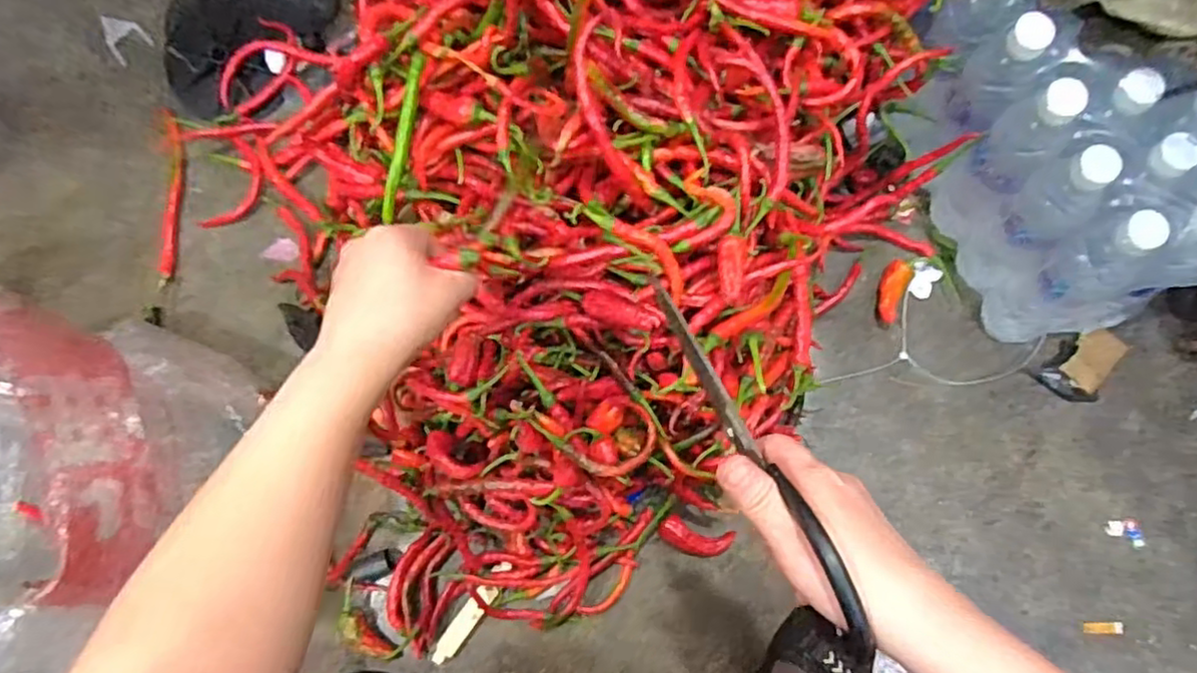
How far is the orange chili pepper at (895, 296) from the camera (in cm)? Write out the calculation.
Edges: (904, 260), (880, 324)
Actual size ≈ 7.3 cm
Apparent size = √((904 - 880)² + (324 - 260)²) = 68 px
Focal length ≈ 680 px
Depth = focal length × actual size / apparent size = 680 × 7.3 / 68 = 73.0 cm
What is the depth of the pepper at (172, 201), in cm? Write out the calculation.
Edges: (177, 120), (168, 286)
Actual size ≈ 18.2 cm
Apparent size = √((177 - 168)² + (286 - 120)²) = 166 px
Depth = focal length × actual size / apparent size = 680 × 18.2 / 166 = 74.6 cm
